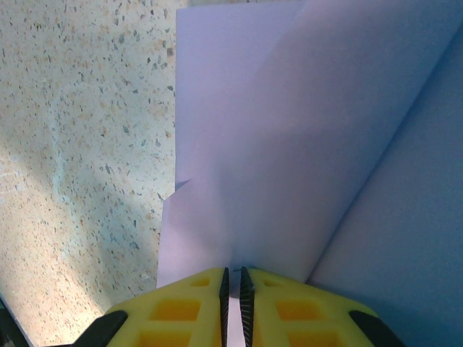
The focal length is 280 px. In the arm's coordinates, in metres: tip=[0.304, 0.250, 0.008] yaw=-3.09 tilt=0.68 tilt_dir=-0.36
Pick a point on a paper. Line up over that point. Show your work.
Paper: at (296, 92)
Going straight down, the gripper lands at: (240, 278)
Error right in the image ~ 0.018 m
Error up in the image ~ 0.059 m
Image right, in the arm's axes = (cos(yaw), sin(yaw)) = (cos(-3.09), sin(-3.09)) = (-0.999, -0.052)
Image up, in the arm's axes = (-sin(yaw), cos(yaw)) = (0.052, -0.999)
Move = error right * image right + error up * image up = 0.018 * (-0.999, -0.052) + 0.059 * (0.052, -0.999) = (-0.015, -0.060) m
Target = tip + move = (0.304, 0.250) + (-0.015, -0.060) = (0.289, 0.190) m
Distance to move = sqrt((-0.015)**2 + (-0.060)**2) = 0.062 m
Lined up already (within 0.02 m)? 0.062 >= 0.02, so no
